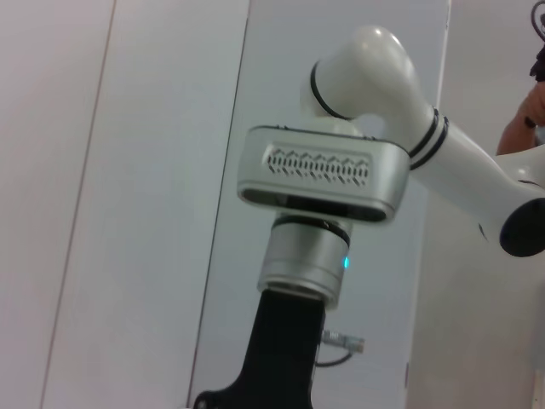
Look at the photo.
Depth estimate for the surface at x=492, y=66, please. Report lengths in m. About 1.870 meters.
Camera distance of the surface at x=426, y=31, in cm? Maybe 96.9 centimeters.
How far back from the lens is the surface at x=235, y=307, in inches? Approximately 38.9 inches.
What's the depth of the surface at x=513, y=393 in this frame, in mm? Somewhere near 1666 millimeters.
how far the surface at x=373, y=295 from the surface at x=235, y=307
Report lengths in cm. I'd say 26.0 centimeters.
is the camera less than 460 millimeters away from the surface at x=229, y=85 no
